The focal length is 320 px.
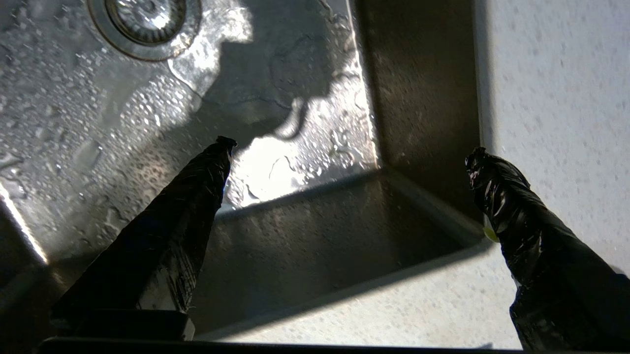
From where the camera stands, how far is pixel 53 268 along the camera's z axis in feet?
1.351

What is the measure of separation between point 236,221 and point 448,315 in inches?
10.41

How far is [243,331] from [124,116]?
0.281 metres

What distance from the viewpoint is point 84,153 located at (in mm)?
375

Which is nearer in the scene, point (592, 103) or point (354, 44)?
point (592, 103)

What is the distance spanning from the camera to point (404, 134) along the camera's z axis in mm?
365

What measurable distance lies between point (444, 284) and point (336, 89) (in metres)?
0.258

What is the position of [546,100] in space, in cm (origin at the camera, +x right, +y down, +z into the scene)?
(17.1, -6.2, 23.5)

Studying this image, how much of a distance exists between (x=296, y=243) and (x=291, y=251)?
0.015m

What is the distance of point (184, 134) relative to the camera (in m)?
0.391

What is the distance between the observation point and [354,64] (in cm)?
39.8

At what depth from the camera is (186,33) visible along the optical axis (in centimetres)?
35.5

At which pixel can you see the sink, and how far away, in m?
(123,122), 0.372 m

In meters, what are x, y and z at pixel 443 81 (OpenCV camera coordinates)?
(0.104, -0.083, 0.259)

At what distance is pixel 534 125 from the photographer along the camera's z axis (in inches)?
9.45

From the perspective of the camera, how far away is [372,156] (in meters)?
0.443

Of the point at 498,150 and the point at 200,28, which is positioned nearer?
the point at 498,150

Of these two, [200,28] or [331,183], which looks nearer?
[200,28]
